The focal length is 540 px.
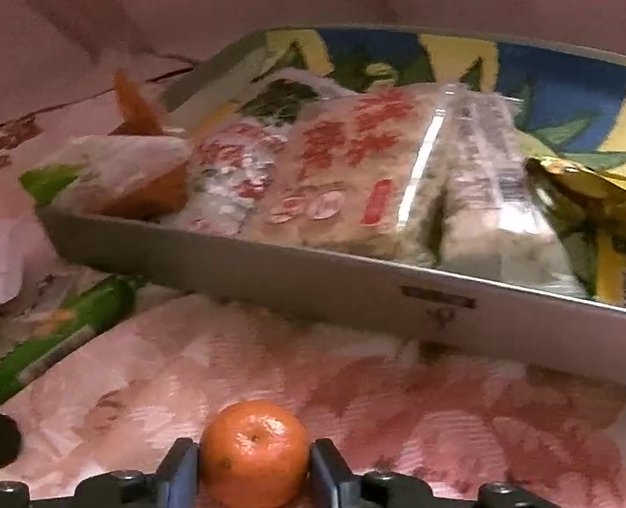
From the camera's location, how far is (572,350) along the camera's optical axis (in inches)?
6.21

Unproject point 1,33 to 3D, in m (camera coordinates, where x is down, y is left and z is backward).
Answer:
(-0.225, 0.291, -0.435)

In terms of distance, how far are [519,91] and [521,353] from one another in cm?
22.3

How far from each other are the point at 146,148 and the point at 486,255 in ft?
0.459

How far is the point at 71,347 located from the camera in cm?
20.1

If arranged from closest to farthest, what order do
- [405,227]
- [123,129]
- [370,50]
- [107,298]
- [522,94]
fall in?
[405,227] → [107,298] → [123,129] → [522,94] → [370,50]

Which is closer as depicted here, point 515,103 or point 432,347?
point 432,347

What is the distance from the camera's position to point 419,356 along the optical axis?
18.7 centimetres

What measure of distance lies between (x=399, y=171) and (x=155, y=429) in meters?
0.128

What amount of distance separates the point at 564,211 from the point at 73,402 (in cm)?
19.6

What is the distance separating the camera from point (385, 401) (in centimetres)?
17.5

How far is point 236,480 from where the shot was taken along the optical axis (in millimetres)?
125

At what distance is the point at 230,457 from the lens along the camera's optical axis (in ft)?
0.415

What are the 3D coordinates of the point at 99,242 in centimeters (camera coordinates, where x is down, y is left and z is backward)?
(-0.6, 9.1, -22.1)

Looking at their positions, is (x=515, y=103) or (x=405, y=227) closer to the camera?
(x=405, y=227)

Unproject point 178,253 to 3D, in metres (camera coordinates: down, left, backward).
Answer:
(-0.001, 0.051, -0.204)

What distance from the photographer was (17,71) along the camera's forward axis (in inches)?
16.88

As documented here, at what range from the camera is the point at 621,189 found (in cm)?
17.4

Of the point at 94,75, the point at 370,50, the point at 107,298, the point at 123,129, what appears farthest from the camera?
the point at 94,75

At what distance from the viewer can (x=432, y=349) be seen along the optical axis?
0.188 meters

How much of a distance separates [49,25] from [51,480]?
45.0 centimetres

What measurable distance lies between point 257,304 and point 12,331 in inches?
4.09
